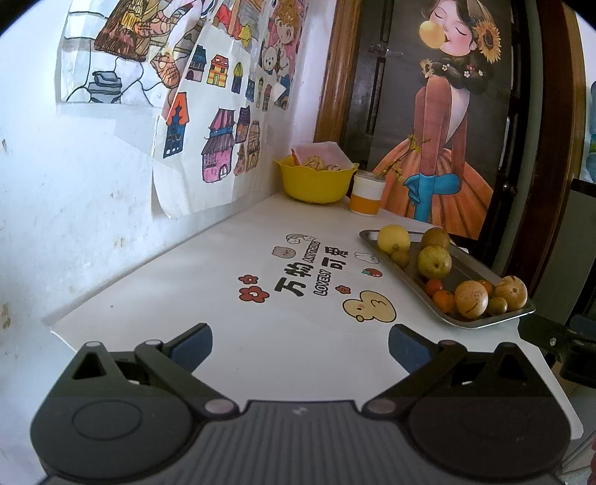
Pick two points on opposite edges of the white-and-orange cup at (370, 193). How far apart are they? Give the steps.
Real size ≈ 7.6 cm
Opposite edges: (352, 190), (382, 196)
Size in the image = sqrt((382 - 352)^2 + (196 - 190)^2) = 31 px
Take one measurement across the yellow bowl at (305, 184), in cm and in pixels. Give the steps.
Real size ≈ 16.6 cm
Opposite edges: (282, 176), (349, 185)
Size in the image = sqrt((349 - 282)^2 + (185 - 176)^2) = 68 px
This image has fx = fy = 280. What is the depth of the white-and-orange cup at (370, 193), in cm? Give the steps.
Distance from the camera = focal length * real size / size in the image = 280 * 7.6 / 31 = 68.6 cm
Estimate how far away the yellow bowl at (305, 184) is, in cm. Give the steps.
Distance from the camera = focal length * real size / size in the image = 280 * 16.6 / 68 = 68.4 cm
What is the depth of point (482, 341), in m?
0.251
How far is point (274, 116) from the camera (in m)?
0.593
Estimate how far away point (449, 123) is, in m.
0.875
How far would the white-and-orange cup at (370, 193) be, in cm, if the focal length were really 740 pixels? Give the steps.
Distance from the camera = focal length * real size / size in the image = 740 * 7.6 / 31 = 181.4 cm
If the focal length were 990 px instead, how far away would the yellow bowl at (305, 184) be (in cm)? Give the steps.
Distance from the camera = focal length * real size / size in the image = 990 * 16.6 / 68 = 241.7 cm
